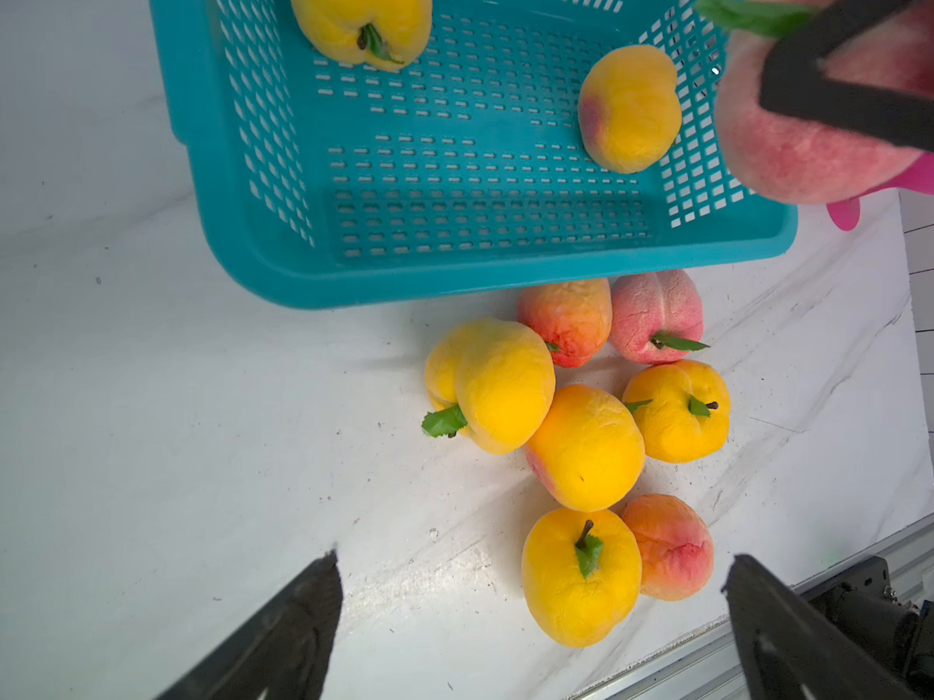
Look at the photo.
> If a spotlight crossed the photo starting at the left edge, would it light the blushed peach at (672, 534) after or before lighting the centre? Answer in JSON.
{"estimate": "after"}
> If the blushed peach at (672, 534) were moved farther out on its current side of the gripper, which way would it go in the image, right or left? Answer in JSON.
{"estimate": "right"}
